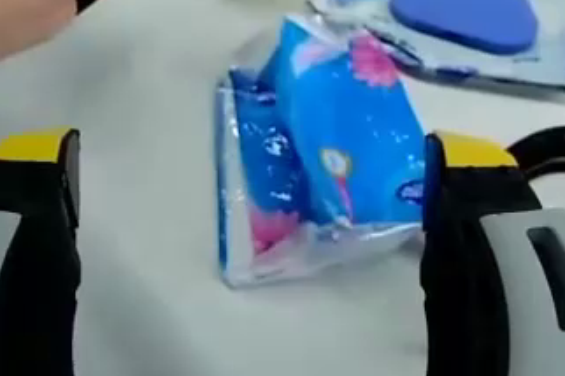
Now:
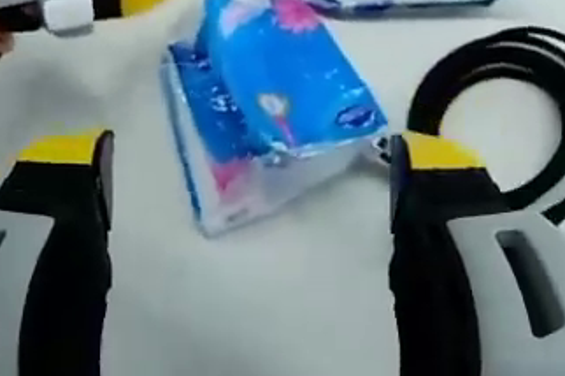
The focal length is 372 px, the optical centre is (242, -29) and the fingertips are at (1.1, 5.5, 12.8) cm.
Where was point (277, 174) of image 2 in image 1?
[330, 247]
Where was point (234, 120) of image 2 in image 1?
[287, 168]
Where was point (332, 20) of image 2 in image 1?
[410, 78]
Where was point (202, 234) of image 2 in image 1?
[226, 285]
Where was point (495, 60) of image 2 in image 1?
out of view
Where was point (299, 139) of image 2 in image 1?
[358, 210]
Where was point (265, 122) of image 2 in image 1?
[325, 180]
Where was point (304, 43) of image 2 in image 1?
[378, 98]
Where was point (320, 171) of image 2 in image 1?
[372, 247]
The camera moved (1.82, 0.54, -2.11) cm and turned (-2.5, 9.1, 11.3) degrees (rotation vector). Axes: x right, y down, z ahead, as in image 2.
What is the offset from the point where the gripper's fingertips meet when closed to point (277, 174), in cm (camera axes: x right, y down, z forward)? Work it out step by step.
Same point in image 1: (330, 247)
Lens distortion: too large to triangulate
Depth by eye ~ 14.0 cm
Right of the camera ~ 1.5 cm
Down from the camera ~ 8.6 cm
From the fingertips = (right, down, depth) - fingertips = (1.5, 8.6, 14.0) - (1.1, 5.5, 12.8) = (0.4, 3.1, 1.2) cm
If I closed now, would that point be between the fingertips? no
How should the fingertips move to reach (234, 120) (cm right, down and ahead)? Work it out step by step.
Same point in image 1: (287, 168)
Lens distortion: too large to triangulate
Depth by eye ~ 19.1 cm
Right of the camera ~ -0.5 cm
Down from the camera ~ 8.1 cm
From the fingertips = (right, down, depth) - fingertips = (-0.5, 8.1, 19.1) - (1.1, 5.5, 12.8) = (-1.6, 2.6, 6.3) cm
If I closed now, would that point be between the fingertips? no
